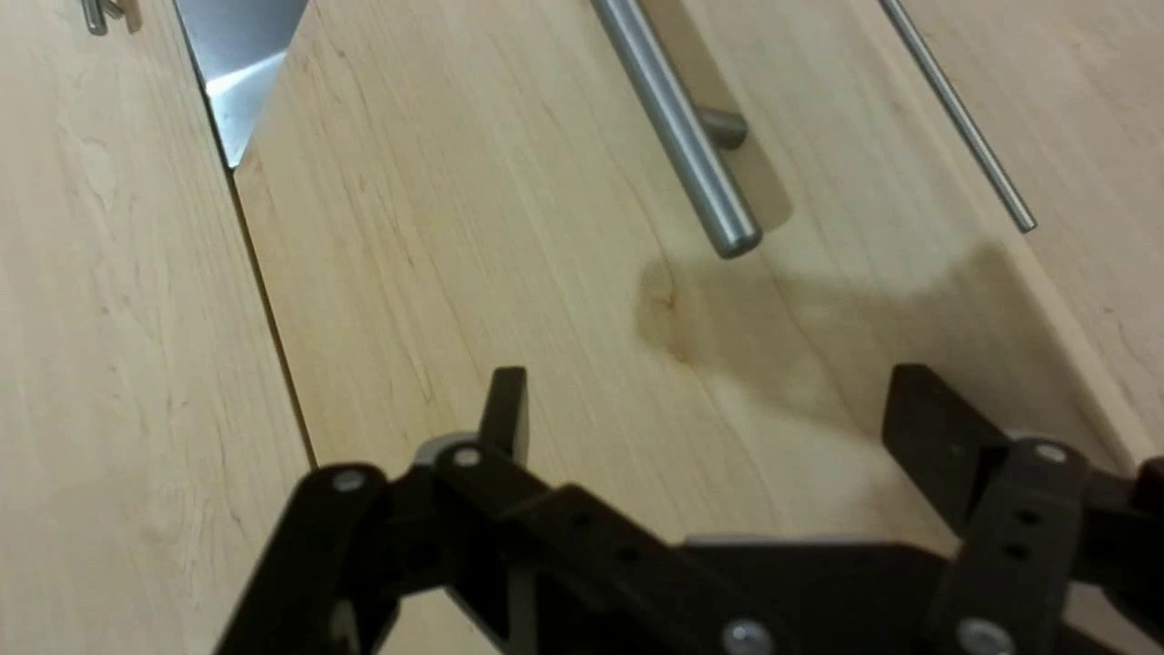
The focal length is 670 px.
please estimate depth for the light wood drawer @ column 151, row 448 41.9 centimetres.
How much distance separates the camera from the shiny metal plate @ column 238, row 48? 45.0 centimetres.
